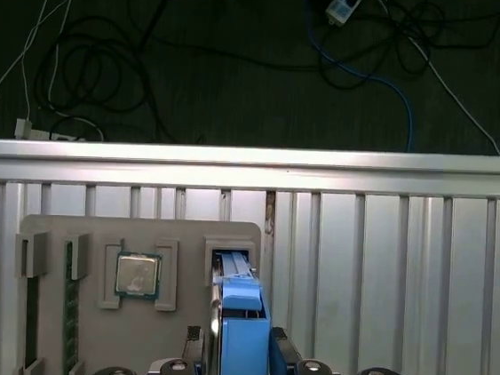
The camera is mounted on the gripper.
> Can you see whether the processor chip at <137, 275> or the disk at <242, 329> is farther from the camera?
The processor chip.
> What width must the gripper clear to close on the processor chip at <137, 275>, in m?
It measures about 0.037 metres.
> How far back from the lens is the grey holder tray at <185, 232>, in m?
0.304 metres, roughly.
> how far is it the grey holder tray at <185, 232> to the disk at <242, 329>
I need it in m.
Estimated: 0.163 metres.
